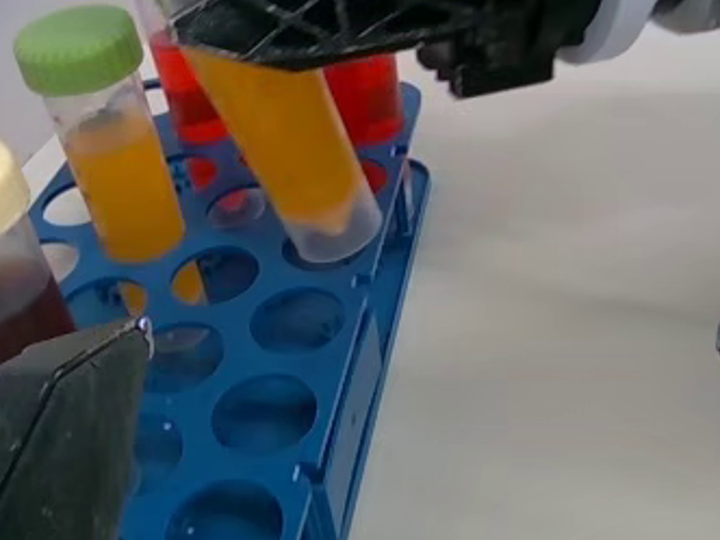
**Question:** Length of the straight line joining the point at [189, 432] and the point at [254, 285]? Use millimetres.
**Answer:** Roughly 57 mm.

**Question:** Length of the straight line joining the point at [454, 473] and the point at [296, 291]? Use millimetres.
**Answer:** Roughly 72 mm.

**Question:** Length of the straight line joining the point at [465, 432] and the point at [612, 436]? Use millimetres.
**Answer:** Roughly 44 mm.

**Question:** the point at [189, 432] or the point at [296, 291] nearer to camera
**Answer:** The point at [189, 432].

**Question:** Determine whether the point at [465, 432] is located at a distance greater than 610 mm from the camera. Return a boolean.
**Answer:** False

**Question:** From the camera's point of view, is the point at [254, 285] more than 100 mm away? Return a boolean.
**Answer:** True

